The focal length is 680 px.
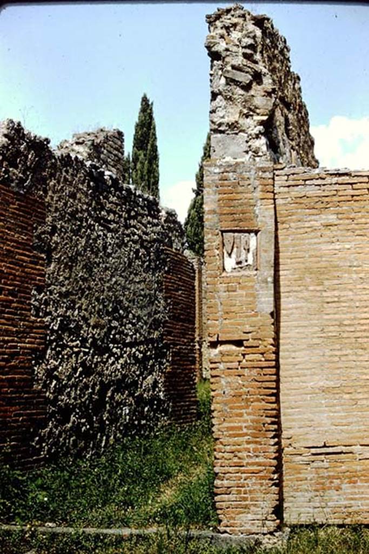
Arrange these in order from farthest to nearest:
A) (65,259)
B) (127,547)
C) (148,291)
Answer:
(148,291), (65,259), (127,547)

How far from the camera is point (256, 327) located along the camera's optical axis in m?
5.97

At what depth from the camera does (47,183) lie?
860cm

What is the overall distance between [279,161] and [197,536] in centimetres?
370

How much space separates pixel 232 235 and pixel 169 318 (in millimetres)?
5681

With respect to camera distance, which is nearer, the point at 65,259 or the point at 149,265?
the point at 65,259

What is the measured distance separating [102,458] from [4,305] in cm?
262

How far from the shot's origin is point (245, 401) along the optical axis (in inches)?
232

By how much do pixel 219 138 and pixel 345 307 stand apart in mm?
1990

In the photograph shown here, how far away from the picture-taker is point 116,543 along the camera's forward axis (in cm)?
589

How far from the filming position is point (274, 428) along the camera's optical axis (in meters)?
5.84

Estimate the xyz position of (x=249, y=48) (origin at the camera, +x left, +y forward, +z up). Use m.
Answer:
(-0.64, 6.74, 2.24)

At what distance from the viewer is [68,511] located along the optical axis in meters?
6.81

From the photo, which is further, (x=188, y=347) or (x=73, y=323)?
(x=188, y=347)

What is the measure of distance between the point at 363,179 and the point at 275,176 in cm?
82

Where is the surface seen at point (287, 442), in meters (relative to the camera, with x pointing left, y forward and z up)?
(-0.91, 6.02, -1.46)

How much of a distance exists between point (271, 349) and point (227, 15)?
3.35 m

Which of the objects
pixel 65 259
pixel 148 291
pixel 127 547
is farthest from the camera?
pixel 148 291

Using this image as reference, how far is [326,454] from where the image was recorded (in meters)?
5.98

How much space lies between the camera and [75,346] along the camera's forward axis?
903 centimetres

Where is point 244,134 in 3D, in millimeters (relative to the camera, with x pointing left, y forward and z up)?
(-573, 6535, 1355)

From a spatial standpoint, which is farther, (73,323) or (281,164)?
(73,323)

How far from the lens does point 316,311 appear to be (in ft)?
20.2
